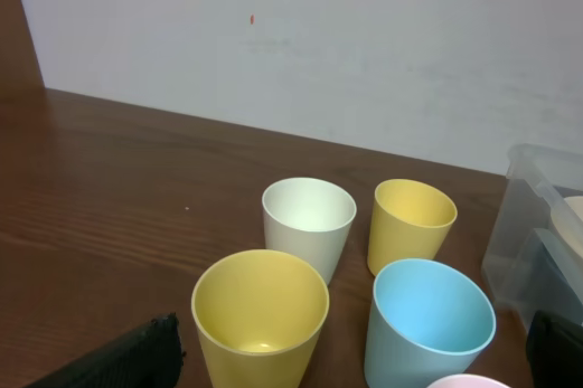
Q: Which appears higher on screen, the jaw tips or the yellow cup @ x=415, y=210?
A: The yellow cup @ x=415, y=210
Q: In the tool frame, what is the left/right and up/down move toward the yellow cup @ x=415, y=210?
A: Right: 6.8 cm, down: 9.3 cm
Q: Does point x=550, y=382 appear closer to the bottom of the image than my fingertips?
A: Yes
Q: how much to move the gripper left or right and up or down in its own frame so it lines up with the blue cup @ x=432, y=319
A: Right: 6.4 cm, down: 12.6 cm
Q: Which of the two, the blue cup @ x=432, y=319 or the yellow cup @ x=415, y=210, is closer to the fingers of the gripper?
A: The blue cup
